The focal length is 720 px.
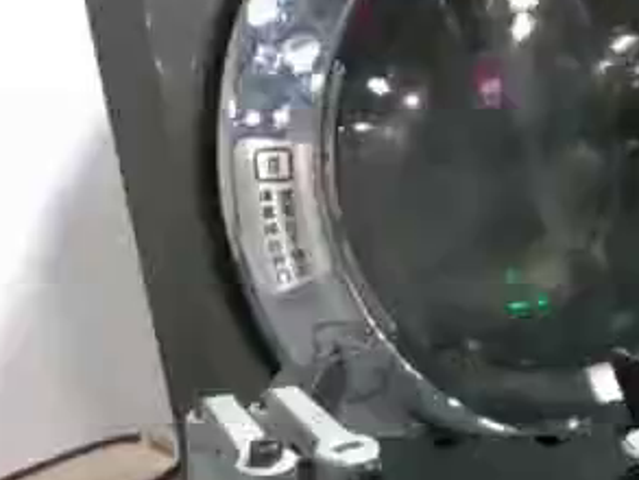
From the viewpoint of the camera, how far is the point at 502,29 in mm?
527

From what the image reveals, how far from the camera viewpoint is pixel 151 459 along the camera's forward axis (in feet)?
3.886

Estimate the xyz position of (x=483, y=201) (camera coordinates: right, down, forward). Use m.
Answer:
(0.127, -0.030, 0.546)

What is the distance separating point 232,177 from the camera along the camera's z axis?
19.75 inches

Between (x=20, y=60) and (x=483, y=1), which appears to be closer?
(x=483, y=1)

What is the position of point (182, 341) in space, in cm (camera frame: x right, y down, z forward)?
(-9.5, 7.2, 54.9)

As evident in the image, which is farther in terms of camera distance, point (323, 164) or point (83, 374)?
point (83, 374)

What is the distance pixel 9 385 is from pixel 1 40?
0.596 m

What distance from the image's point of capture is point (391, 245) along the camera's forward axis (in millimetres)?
548

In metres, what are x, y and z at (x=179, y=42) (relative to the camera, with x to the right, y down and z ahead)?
(-0.093, -0.136, 0.514)

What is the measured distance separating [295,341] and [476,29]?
265 millimetres

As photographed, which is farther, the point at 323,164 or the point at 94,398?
the point at 94,398

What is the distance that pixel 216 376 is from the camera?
0.544 meters

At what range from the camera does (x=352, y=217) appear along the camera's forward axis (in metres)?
0.530

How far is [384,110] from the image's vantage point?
537mm

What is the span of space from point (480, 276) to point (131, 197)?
0.263 m

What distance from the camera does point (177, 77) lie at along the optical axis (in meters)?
0.517

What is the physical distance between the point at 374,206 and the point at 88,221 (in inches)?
37.89

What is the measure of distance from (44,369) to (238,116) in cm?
103.9

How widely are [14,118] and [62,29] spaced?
177 mm

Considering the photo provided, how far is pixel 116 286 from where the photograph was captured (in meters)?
1.416
